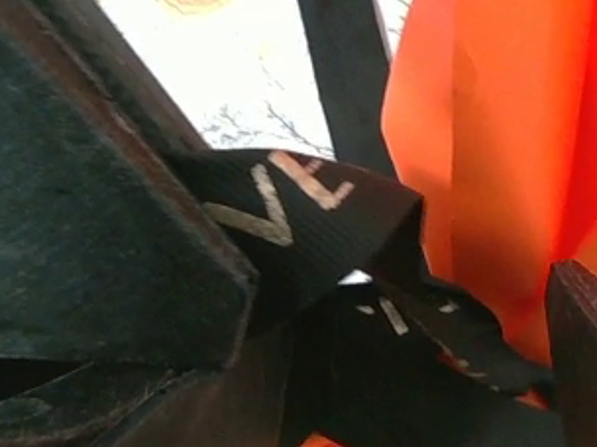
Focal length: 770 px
- nearer of the point at (201,12) and the point at (228,404): the point at (228,404)
- the point at (358,353) depth estimate: 13.9 centimeters
- camera depth of the point at (165,65): 27.4 centimeters
